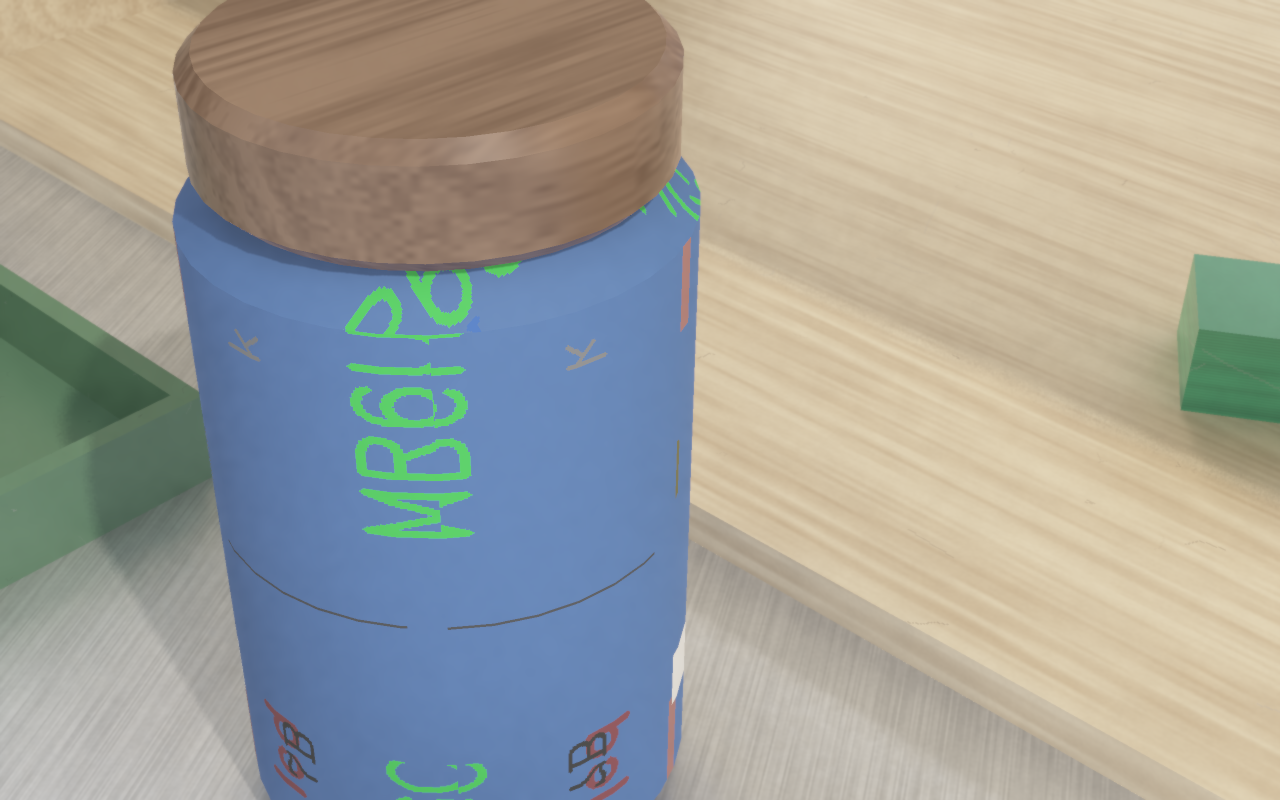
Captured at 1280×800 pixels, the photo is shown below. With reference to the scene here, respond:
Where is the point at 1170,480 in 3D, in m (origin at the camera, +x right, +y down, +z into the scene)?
(0.091, 0.014, 0.299)

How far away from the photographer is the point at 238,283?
0.186 m

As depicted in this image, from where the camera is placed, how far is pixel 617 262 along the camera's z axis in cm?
18.8

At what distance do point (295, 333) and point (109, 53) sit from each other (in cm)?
28.8

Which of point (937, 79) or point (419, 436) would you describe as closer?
point (419, 436)

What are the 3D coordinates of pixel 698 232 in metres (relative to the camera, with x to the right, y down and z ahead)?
(0.007, -0.019, 0.203)

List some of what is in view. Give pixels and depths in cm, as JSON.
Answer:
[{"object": "jar", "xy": [446, 387], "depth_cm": 18.4}]

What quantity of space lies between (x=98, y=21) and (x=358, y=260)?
0.311m

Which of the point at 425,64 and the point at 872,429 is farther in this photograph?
the point at 872,429

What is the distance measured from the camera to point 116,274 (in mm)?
367

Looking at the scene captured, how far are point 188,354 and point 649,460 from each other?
0.165 m

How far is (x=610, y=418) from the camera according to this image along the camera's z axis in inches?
7.68

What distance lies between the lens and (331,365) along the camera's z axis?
7.22 inches

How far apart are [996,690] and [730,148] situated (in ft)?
0.579

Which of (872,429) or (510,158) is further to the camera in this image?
(872,429)

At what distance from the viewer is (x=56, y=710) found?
262mm

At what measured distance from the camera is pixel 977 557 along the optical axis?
0.924ft

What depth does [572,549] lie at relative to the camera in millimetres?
202
